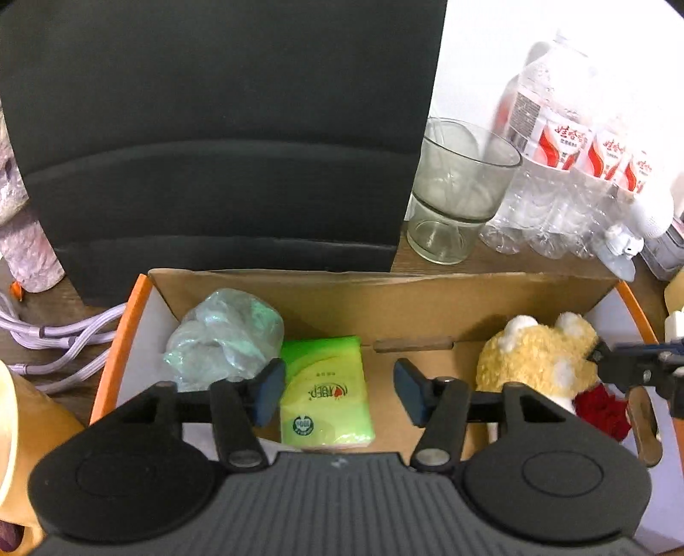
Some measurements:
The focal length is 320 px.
### Find which of pixel (533, 127) and pixel (165, 317) lies farther from the camera.
Pixel (533, 127).

### i need the depth for pixel (168, 341)
In centimetres, please.
About 15 cm.

### Out of pixel (612, 325) and pixel (328, 439), which one is the farther away?
Pixel (612, 325).

### If I'm looking through this camera, how far away is pixel (106, 242)? In centimetres, please.
About 17 cm.

### Kindly provide the distance between pixel (612, 325) and pixel (106, 242). In centimetres, please.
About 37 cm.

### Pixel (370, 439) — depth? In centimetres, please.
About 15 cm.

### What distance is there between pixel (165, 317) and pixel (328, 439)? In centimetres, please.
About 11 cm.

